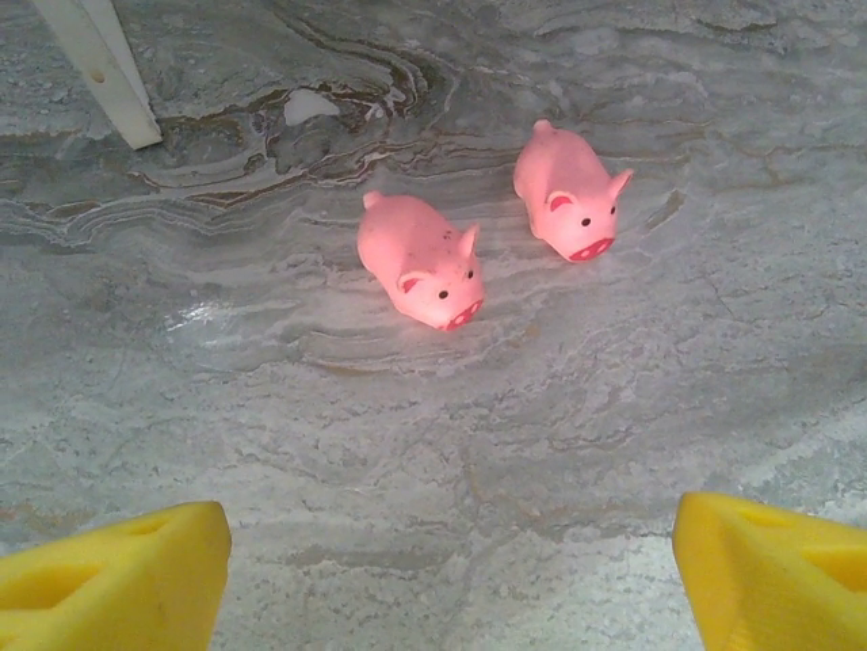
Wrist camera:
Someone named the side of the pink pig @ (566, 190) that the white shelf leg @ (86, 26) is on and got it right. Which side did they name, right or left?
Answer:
left
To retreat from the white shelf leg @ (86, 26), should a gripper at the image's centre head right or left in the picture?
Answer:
right
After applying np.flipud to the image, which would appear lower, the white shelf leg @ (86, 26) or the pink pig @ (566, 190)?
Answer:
the white shelf leg
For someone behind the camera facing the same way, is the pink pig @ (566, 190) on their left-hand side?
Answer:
no
